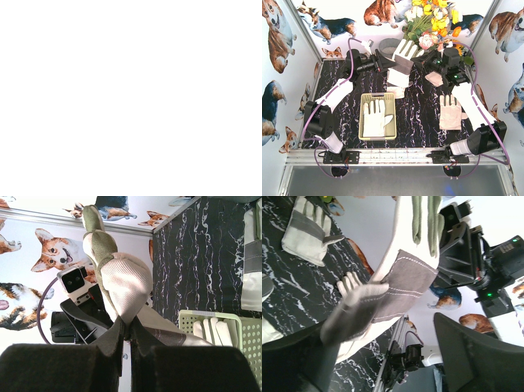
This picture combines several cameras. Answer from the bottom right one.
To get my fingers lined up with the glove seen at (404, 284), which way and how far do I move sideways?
15 mm to the right.

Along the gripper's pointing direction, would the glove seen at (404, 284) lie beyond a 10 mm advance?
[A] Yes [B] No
A

